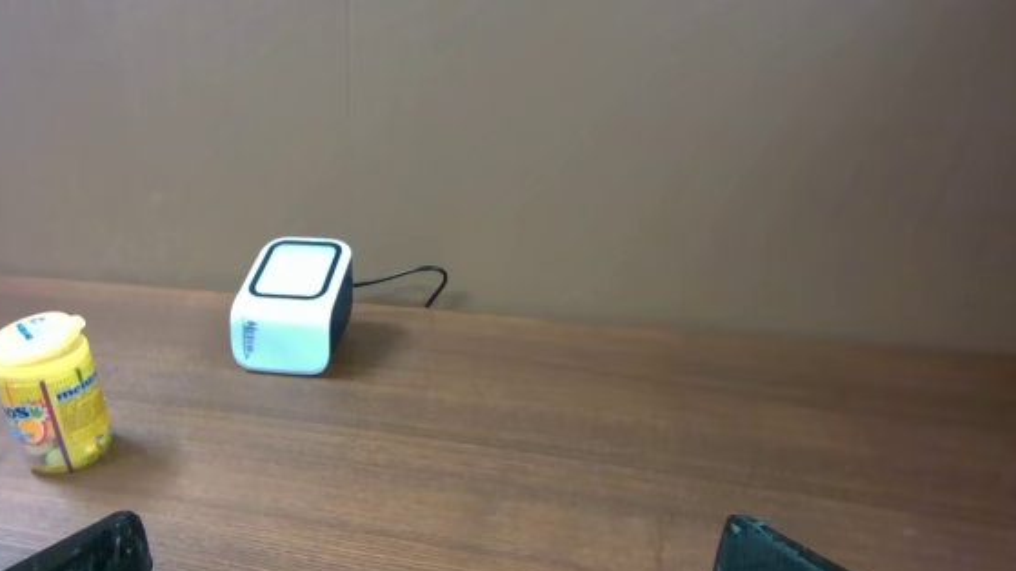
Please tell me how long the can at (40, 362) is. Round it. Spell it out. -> eleven centimetres
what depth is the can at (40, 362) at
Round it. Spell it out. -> thirty-six centimetres
